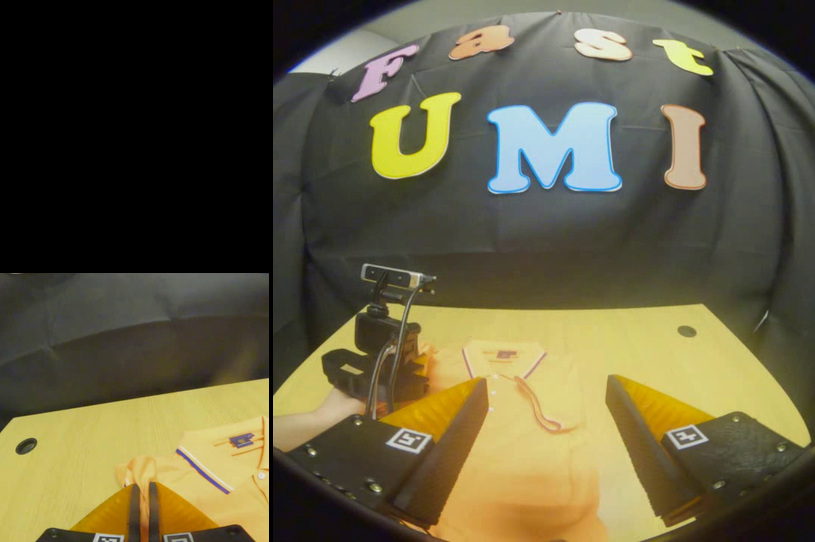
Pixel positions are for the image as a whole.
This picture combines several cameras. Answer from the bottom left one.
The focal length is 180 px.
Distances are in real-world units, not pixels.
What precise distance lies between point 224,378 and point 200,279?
0.972ft

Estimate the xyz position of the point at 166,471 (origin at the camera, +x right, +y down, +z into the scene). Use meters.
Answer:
(0.039, 0.090, 0.207)

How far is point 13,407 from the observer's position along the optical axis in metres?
0.512

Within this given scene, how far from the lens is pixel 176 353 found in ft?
1.297

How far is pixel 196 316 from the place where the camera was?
1.125 ft

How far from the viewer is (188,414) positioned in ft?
1.091

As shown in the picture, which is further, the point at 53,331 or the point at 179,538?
the point at 53,331

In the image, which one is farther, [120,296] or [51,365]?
[51,365]

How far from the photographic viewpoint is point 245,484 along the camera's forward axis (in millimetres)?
165

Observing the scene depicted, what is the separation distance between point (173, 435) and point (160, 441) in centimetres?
2.5

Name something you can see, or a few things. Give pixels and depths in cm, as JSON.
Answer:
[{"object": "shirt", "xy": [266, 490], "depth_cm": 14.5}, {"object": "light wooden table", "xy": [75, 461], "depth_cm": 27.2}]

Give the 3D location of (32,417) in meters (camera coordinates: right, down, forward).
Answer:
(-0.289, 0.034, 0.451)

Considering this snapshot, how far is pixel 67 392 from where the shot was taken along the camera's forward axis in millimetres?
467

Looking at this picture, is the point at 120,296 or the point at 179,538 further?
the point at 120,296

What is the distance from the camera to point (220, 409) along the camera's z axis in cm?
32.4

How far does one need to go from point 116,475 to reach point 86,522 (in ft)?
0.477

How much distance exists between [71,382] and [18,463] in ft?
0.872

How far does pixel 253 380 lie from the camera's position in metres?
0.422
